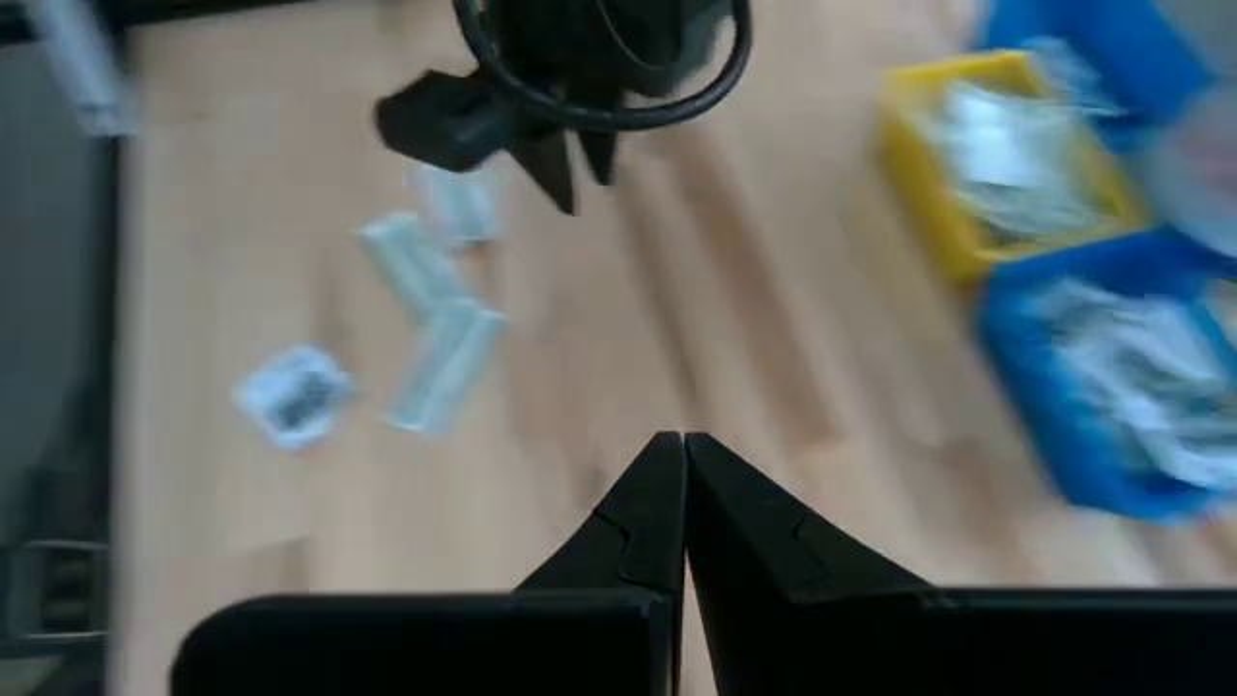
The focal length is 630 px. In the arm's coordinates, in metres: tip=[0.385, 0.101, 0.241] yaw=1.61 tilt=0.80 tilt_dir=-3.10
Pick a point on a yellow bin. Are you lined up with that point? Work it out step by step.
Yellow bin: at (969, 252)
Spot straight below the gripper: (653, 580)
Error right in the image ≈ 0.192 m
Error up in the image ≈ 0.183 m
Image right, in the arm's axes = (cos(yaw), sin(yaw)) = (cos(1.61), sin(1.61)) = (-0.039, 0.999)
Image up, in the arm's axes = (-sin(yaw), cos(yaw)) = (-0.999, -0.039)
Move = error right * image right + error up * image up = 0.192 * (-0.039, 0.999) + 0.183 * (-0.999, -0.039) = (-0.190, 0.185) m
New position = tip + move = (0.385, 0.101) + (-0.190, 0.185) = (0.195, 0.286) m
Length of the move = sqrt((-0.190)^2 + 0.185^2) = 0.265 m
Lined up (within 0.02 m)? 0.265 >= 0.02, so no
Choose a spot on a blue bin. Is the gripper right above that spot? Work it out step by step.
Blue bin: at (1141, 263)
Spot straight below the gripper: (653, 580)
Error right in the image ≈ 0.300 m
Error up in the image ≈ 0.178 m
Image right, in the arm's axes = (cos(yaw), sin(yaw)) = (cos(1.61), sin(1.61)) = (-0.039, 0.999)
Image up, in the arm's axes = (-sin(yaw), cos(yaw)) = (-0.999, -0.039)
Move = error right * image right + error up * image up = 0.300 * (-0.039, 0.999) + 0.178 * (-0.999, -0.039) = (-0.190, 0.293) m
New position = tip + move = (0.385, 0.101) + (-0.190, 0.293) = (0.195, 0.394) m
Length of the move = sqrt((-0.190)^2 + 0.293^2) = 0.349 m
Lined up (within 0.02 m)? 0.349 >= 0.02, so no
